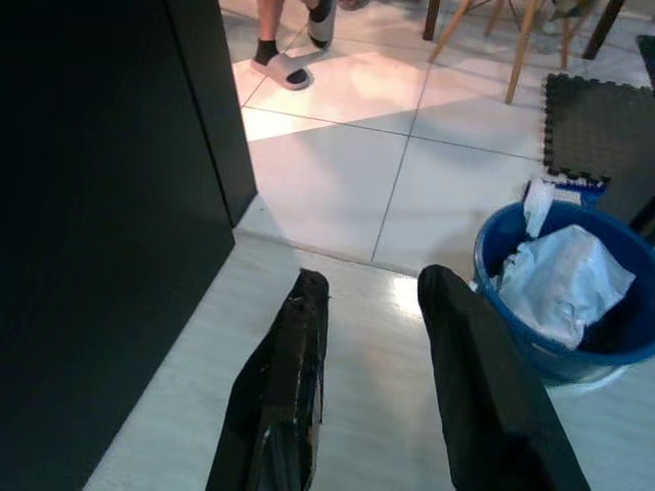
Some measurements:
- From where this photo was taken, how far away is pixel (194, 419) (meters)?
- Looks like 0.762 meters.
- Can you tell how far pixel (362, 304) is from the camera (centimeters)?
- Looks like 90.0 centimeters.
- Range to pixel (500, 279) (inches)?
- 29.3 inches.
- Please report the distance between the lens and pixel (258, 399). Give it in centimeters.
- Estimated at 6.5 centimeters.
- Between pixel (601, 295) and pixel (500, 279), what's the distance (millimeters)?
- Looks like 153 millimeters.
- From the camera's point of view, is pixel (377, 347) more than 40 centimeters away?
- Yes.
